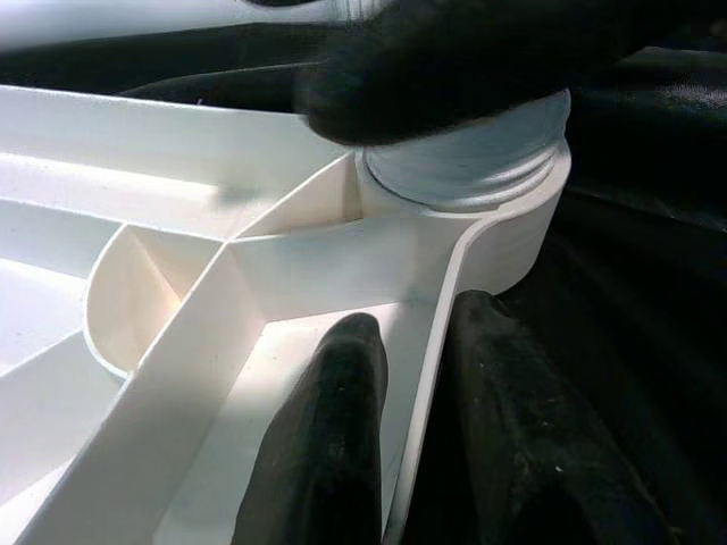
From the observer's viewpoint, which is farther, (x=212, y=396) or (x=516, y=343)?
(x=212, y=396)

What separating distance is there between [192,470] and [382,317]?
0.057 m

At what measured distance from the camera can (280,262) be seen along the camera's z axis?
0.369 feet

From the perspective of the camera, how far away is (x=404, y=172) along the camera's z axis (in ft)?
0.312

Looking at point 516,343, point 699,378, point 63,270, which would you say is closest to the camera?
point 516,343

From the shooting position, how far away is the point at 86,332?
0.097 m

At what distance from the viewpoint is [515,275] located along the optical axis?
0.408ft

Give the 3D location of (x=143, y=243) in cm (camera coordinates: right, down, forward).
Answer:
(-5.6, -0.7, 11.6)

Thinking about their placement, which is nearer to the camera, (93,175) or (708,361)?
(708,361)

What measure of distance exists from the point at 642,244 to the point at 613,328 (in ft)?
0.098

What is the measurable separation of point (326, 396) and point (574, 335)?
0.072m

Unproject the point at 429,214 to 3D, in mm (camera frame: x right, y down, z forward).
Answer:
(14, -12, 97)

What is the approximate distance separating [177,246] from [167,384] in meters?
0.036

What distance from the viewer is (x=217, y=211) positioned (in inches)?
6.36

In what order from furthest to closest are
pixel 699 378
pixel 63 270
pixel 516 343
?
pixel 63 270 > pixel 699 378 > pixel 516 343

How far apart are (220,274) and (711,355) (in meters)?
0.111

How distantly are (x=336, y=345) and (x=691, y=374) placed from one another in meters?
0.078

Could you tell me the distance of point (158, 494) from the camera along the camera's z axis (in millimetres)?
95

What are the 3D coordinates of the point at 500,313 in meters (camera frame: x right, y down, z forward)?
(0.024, 0.007, 0.083)

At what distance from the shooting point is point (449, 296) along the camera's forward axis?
3.71 inches

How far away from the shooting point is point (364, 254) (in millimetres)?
110

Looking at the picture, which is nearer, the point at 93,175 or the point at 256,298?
the point at 256,298

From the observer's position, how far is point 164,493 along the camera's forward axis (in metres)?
0.096
